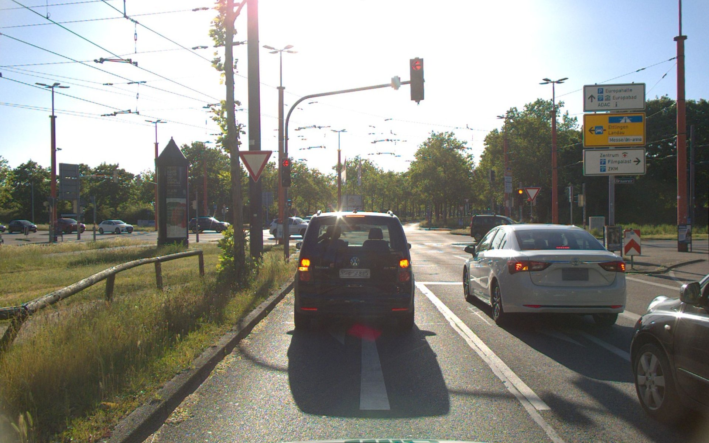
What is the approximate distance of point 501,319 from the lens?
897 centimetres

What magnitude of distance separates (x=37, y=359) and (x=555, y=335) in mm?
6168

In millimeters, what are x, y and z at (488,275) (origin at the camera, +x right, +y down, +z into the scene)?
(2096, 901, 9733)

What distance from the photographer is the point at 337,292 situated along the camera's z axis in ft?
26.2

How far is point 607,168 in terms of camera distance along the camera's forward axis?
73.4 ft

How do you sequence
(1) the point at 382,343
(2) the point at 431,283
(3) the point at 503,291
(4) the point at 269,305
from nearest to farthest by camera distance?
(1) the point at 382,343
(3) the point at 503,291
(4) the point at 269,305
(2) the point at 431,283

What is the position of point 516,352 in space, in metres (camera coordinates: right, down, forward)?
(1.81, 1.49, 6.92)

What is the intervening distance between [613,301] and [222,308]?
555 centimetres

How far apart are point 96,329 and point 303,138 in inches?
1402

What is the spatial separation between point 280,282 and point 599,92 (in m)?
15.5

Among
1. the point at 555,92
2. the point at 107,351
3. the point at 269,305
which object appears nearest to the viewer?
the point at 107,351

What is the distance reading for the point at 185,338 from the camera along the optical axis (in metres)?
6.83

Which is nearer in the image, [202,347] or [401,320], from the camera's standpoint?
[202,347]

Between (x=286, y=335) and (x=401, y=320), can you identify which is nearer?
(x=286, y=335)

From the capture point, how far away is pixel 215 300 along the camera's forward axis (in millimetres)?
9586

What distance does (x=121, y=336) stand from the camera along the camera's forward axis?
21.2 feet

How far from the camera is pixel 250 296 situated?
34.3 feet

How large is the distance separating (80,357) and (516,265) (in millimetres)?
5542

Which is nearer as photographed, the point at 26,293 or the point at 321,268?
the point at 321,268

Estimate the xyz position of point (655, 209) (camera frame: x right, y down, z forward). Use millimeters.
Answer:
(32765, -910, 66242)

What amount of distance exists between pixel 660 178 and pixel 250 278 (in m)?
62.9

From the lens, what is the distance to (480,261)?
1047 cm

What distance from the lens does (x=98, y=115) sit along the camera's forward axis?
2214 centimetres
